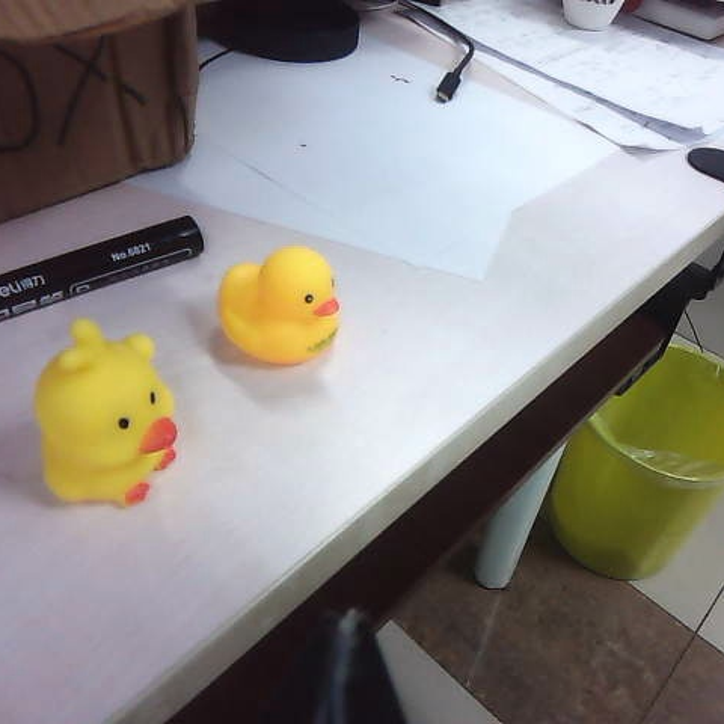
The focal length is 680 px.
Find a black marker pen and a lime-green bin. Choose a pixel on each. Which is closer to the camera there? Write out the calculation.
Black marker pen: pixel (56, 279), depth ≈ 27.8 cm
Lime-green bin: pixel (661, 474), depth ≈ 81.6 cm
Compare the depths: 27.8 < 81.6
Closer: black marker pen
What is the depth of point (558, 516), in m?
0.997
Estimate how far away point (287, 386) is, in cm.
26.2
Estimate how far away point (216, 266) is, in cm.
31.4
